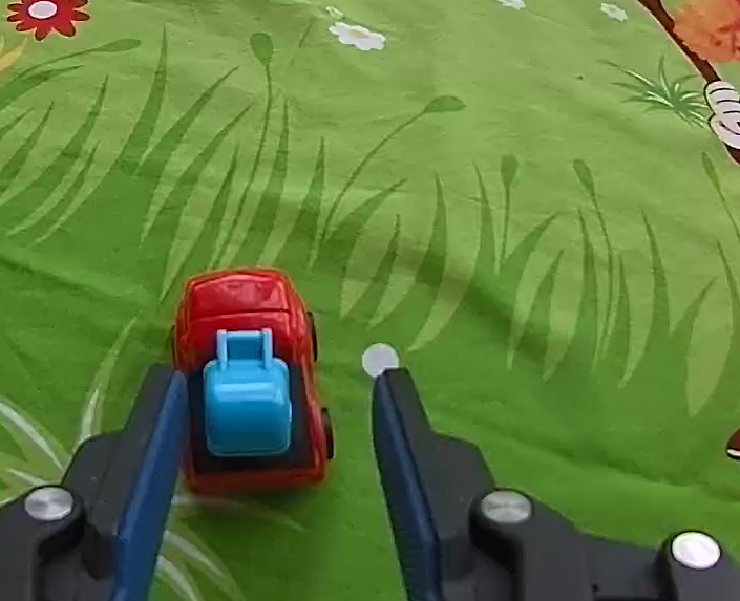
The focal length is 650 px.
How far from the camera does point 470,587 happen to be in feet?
0.24

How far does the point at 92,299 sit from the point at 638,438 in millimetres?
160

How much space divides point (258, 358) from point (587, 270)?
113mm

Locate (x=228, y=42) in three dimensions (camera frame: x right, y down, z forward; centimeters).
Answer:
(-5.1, -9.5, 22.0)

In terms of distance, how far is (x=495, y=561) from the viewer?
0.248 ft

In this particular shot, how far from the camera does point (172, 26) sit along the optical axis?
22.1 centimetres

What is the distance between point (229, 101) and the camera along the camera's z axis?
0.21 meters

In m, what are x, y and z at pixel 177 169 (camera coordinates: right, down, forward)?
(-0.060, -0.040, 0.192)

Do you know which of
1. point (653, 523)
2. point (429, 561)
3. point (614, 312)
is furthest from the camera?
point (614, 312)

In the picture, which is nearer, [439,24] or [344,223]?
[344,223]

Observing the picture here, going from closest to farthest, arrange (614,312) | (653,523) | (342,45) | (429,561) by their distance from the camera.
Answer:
(429,561)
(653,523)
(614,312)
(342,45)

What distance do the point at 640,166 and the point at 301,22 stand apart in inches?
5.42

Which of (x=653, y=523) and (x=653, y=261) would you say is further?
(x=653, y=261)

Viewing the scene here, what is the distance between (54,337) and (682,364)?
18.5cm

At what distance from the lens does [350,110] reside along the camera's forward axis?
210 millimetres

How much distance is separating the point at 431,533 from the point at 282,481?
0.249 ft

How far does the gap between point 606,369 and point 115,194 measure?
0.514 feet

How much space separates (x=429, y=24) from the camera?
0.774ft

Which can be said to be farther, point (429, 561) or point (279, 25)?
point (279, 25)

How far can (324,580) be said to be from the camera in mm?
148

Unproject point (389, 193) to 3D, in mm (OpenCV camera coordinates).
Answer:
(6, -33, 197)

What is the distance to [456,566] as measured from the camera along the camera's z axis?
7.4 centimetres

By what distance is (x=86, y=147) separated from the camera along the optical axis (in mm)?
191
